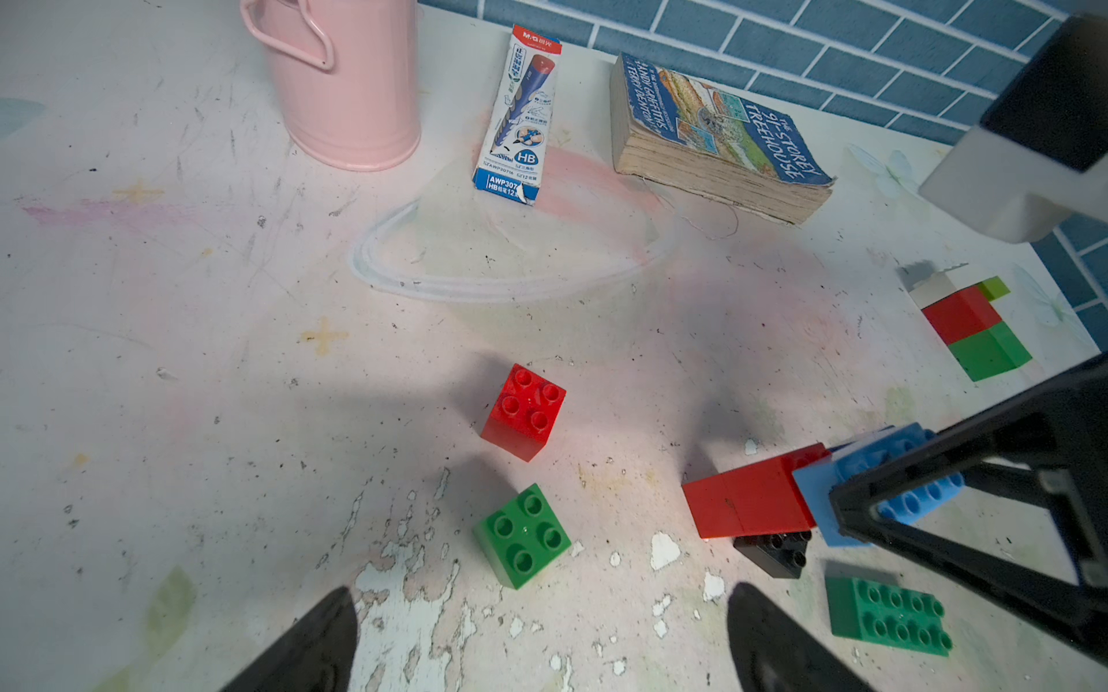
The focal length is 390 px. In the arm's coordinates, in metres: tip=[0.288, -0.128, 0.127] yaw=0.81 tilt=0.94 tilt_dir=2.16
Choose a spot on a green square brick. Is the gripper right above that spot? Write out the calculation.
Green square brick: pixel (521, 537)
Where the gripper would land: (474, 576)
Error right in the picture ≈ 0.015 m
Error up in the picture ≈ 0.015 m
Picture right, in the arm's axes = (cos(yaw), sin(yaw)) = (cos(0.81), sin(0.81)) = (0.689, 0.724)
Picture up, in the arm's axes = (-sin(yaw), cos(yaw)) = (-0.724, 0.689)
Move = error right × picture right + error up × picture up = 0.015 × (0.689, 0.724) + 0.015 × (-0.724, 0.689) = (-0.001, 0.021) m
Goal = tip + move = (0.288, -0.128) + (-0.001, 0.021) = (0.287, -0.107) m
Distance to move = √((-0.001)² + 0.021²) = 0.021 m
Lined up (within 0.02 m)? 0.021 ≥ 0.02, so no
